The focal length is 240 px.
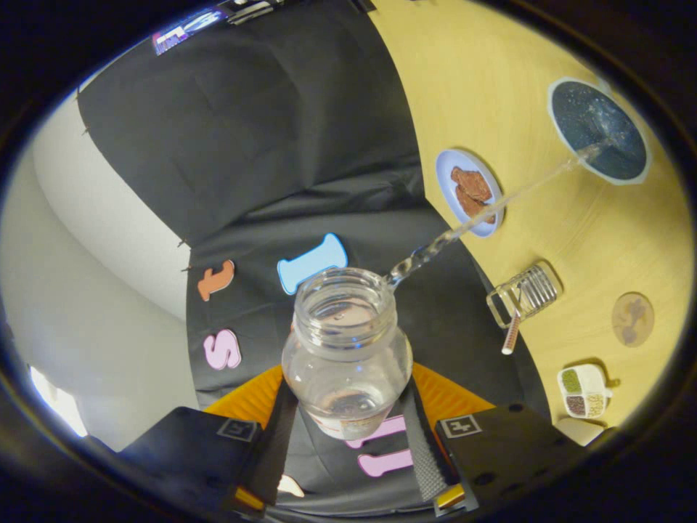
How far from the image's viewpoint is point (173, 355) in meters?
1.57

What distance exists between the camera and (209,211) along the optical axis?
994 mm

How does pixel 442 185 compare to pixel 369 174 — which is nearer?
pixel 442 185

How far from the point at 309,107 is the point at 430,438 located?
88.9 centimetres

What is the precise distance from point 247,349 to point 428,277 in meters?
0.72

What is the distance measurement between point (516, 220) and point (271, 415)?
1.351ft

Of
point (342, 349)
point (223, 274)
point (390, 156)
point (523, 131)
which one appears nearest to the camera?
point (342, 349)

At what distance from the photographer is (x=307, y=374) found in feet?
0.31

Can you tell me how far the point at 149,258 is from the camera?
123.1 cm

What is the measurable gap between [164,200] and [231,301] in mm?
652

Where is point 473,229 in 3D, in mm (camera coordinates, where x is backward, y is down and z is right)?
(-451, -81, 261)

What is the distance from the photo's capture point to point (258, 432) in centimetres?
6.1

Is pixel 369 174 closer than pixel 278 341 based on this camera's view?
No

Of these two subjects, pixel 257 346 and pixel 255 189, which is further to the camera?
pixel 255 189

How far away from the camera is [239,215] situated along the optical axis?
1068 millimetres

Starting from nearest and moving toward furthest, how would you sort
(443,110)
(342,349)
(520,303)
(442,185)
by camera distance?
(342,349) < (520,303) < (443,110) < (442,185)

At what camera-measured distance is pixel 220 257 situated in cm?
114.1

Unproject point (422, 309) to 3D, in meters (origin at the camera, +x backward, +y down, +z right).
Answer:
(-0.638, 0.155, 0.208)

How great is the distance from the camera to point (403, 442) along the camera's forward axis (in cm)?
46.0

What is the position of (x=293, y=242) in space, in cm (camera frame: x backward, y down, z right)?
(-95.9, -8.8, -22.5)

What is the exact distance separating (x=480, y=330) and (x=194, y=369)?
1.24m

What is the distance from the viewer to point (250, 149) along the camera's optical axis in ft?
2.44

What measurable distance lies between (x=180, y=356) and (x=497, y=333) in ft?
7.88
